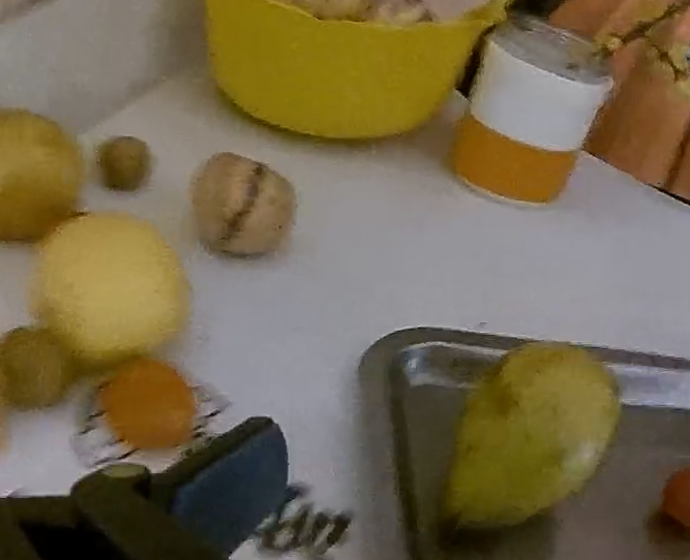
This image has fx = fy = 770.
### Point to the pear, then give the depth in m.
(534, 438), 0.232 meters

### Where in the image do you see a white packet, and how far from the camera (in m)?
No white packet in view, so I can't say.

